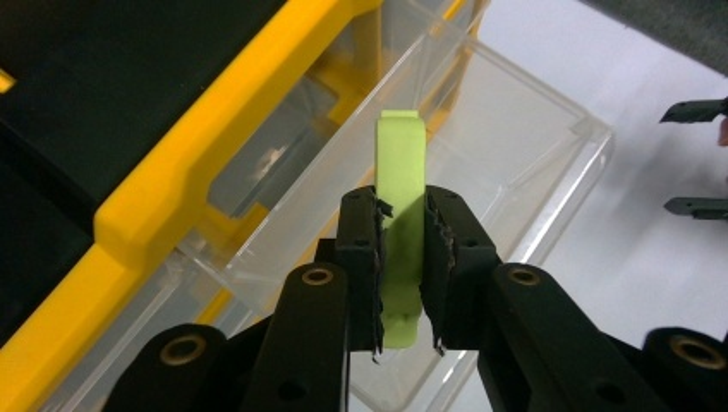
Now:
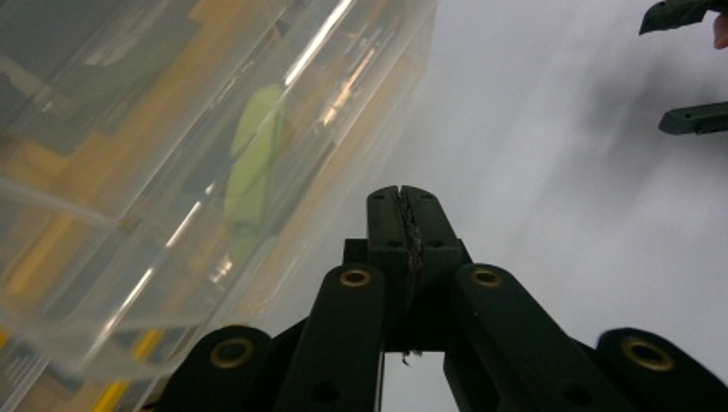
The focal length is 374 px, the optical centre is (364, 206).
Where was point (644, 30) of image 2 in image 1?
[664, 120]
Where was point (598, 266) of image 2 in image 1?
[593, 305]
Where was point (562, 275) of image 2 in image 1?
hidden
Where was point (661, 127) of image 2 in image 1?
[666, 206]
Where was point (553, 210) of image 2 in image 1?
[563, 253]
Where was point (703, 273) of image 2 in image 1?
[676, 321]
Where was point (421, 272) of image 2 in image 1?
on the gripper
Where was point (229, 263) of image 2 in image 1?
hidden
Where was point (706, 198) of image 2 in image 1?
[689, 259]
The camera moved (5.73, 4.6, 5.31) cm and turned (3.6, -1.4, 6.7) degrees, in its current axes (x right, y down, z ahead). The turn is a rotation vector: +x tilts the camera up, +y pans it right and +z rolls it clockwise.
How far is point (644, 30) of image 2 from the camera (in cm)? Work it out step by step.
Match in image 1: (664, 120)
Lens distortion: small
With the camera's turn undone = (664, 120) rotated by (-3.6, 1.4, -6.7) degrees = (664, 108)
Disparity in y = 108 - 30 = 78 px
Pixels from centre = 108 - 206 = -98 px
Depth = (focal length · move down - pixels from centre · move ahead) / disparity = (374 · 4.6 - (-98) · 5.31) / 78 = (1720.4 - (-520.38)) / 78 = 2240.78 / 78 = 28.7 cm
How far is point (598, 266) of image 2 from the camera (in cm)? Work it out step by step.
Match in image 1: (593, 305)
Lens distortion: small
With the camera's turn undone = (593, 305) rotated by (-3.6, 1.4, -6.7) degrees = (622, 303)
Disparity in y = 303 - 266 = 37 px
Pixels from centre = 303 - 206 = 97 px
Depth = (focal length · move down - pixels from centre · move ahead) / disparity = (374 · 4.6 - 97 · 5.31) / 37 = (1720.4 - 515.07) / 37 = 1205.33 / 37 = 32.6 cm
